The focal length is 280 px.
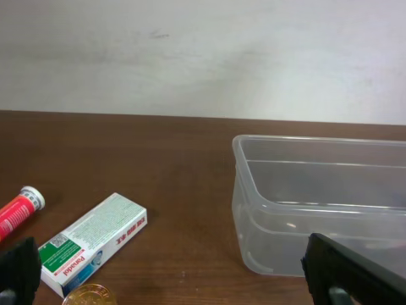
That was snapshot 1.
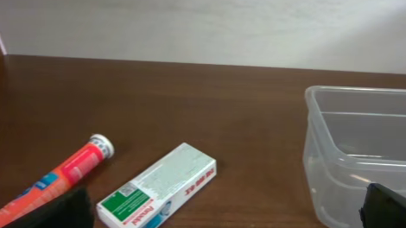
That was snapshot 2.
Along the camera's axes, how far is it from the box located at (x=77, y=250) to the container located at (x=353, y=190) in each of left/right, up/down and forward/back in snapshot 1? 335mm to the right, 46mm up, 98mm forward.
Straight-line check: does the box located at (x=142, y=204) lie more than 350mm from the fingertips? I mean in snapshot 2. No.
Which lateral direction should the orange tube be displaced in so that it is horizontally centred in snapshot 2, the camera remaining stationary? Right.
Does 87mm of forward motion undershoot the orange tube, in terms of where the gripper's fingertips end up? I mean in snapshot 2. Yes.
